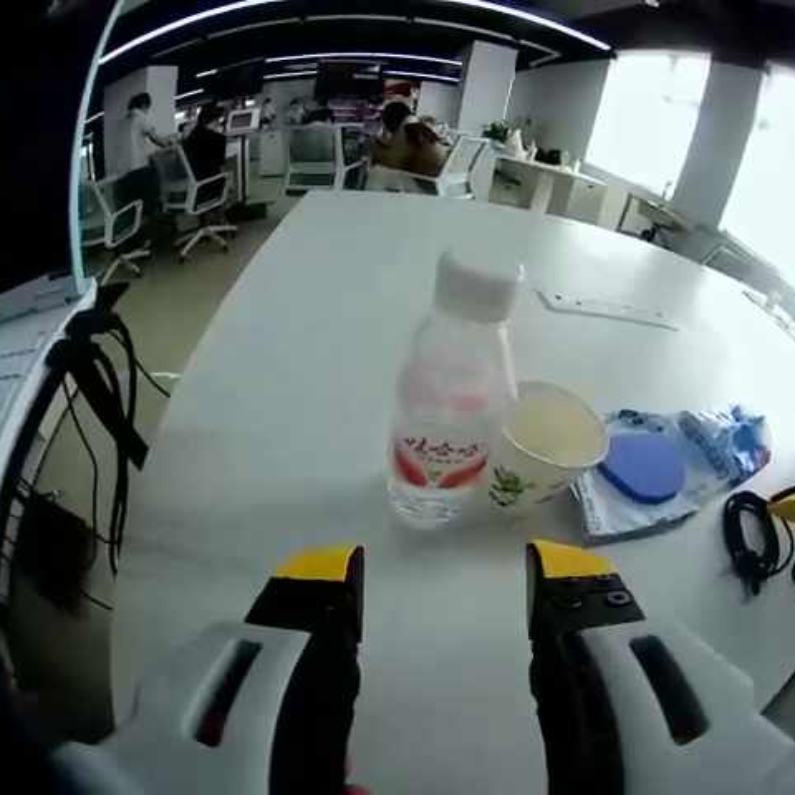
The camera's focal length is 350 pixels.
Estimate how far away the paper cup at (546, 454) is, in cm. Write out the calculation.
Physical size: about 8.7 cm
Edge pixels: (521, 514), (573, 394)
Size in pixels = sqrt((573 - 521)^2 + (514 - 394)^2) = 131 px
Distance from the camera = focal length * physical size / size in pixels = 350 * 8.7 / 131 = 23.2 cm
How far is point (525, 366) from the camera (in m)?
0.36
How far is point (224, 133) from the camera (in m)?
1.69
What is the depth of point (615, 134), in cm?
292.8
